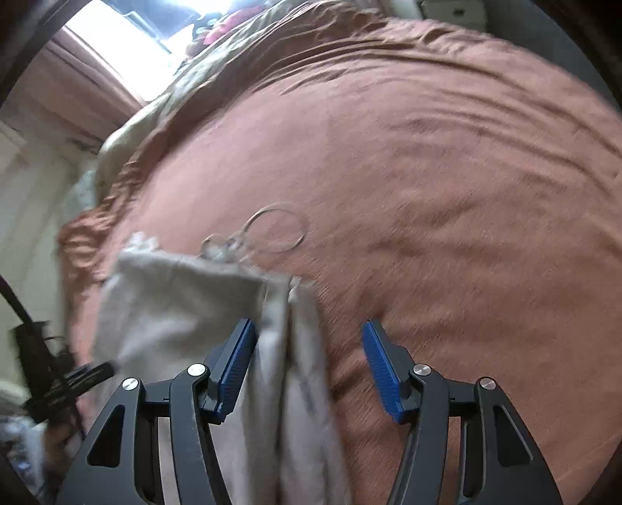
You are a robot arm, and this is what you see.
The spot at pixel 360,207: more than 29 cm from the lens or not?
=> No.
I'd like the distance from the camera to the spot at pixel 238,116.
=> 45.7 cm.
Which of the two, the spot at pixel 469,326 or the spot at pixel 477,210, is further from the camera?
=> The spot at pixel 477,210.
